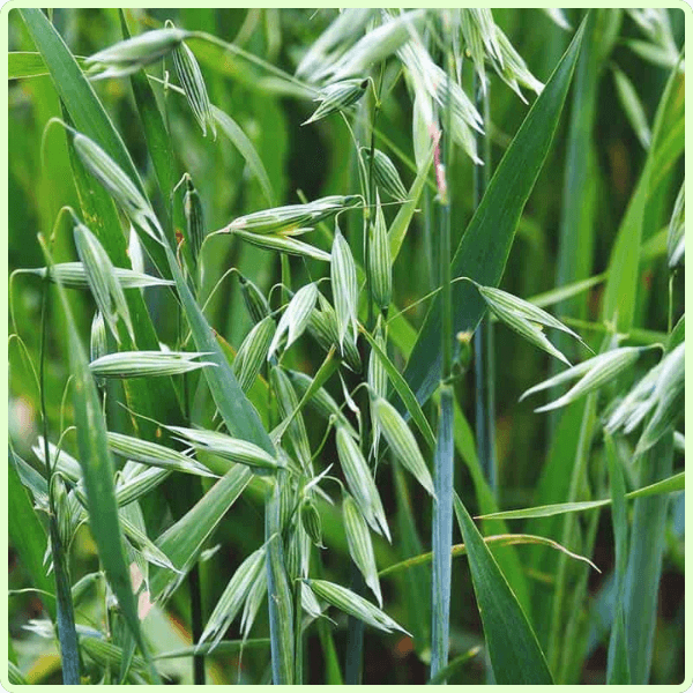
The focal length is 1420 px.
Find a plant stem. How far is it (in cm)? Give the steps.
Position in the image: (445, 425)
Endpoints: (436, 675), (449, 56)
Apparent size = sqrt((449 - 436)^2 + (675 - 56)^2) = 619 px
Real size ≈ 13.0 cm
Distance from the camera = focal length * real size / apparent size = 1420 * 13.0 / 619 = 29.8 cm
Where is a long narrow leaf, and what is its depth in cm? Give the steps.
Position in the image: (99, 477)
Endpoints: (44, 248), (155, 675)
Apparent size = sqrt((155 - 44)^2 + (675 - 248)^2) = 441 px
Real size ≈ 8.5 cm
Distance from the camera = focal length * real size / apparent size = 1420 * 8.5 / 441 = 27.4 cm
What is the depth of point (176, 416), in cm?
34.3
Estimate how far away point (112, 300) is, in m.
0.289
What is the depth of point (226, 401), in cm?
29.9
